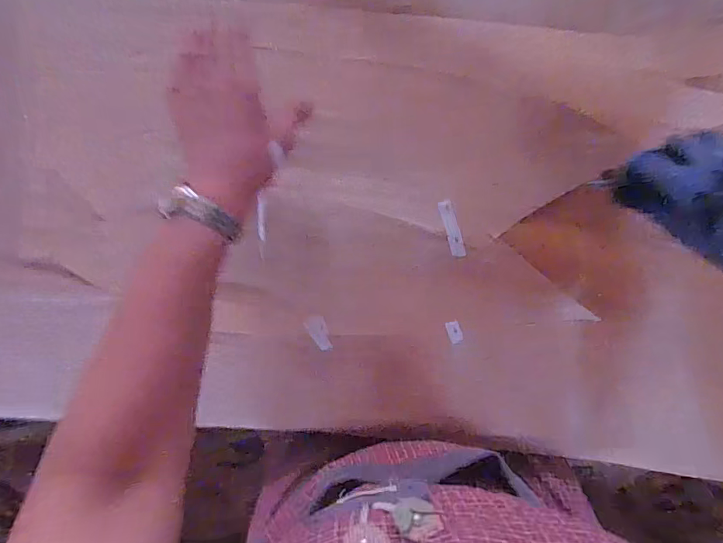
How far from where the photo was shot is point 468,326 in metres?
0.483

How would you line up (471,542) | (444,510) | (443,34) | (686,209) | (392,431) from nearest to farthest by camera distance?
(471,542), (444,510), (686,209), (443,34), (392,431)

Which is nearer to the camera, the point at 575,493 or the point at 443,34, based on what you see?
the point at 443,34

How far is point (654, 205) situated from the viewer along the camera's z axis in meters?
0.375

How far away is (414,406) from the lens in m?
0.492

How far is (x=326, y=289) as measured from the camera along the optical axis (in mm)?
481

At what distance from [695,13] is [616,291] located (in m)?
0.301

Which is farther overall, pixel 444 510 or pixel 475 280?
pixel 475 280

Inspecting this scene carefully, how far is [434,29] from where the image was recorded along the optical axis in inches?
17.38

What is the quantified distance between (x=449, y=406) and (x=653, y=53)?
1.414 ft

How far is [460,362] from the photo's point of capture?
0.488 m

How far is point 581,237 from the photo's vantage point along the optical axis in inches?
17.85

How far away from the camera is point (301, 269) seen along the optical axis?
469 mm

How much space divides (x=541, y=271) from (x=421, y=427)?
0.688 ft

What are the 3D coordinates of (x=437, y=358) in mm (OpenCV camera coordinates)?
(83, 94, 490)

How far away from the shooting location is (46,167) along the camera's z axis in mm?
475

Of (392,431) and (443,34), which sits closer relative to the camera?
(443,34)

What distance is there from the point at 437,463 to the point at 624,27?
1.546 ft

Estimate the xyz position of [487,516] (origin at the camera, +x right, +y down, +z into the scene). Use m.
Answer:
(0.068, 0.132, 0.244)

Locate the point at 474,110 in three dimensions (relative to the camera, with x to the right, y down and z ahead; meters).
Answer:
(0.112, -0.160, 0.448)

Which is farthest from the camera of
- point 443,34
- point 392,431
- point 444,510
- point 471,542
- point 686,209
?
point 392,431

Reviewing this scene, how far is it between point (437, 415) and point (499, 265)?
0.175 meters

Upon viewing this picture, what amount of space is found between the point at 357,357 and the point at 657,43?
45.8cm
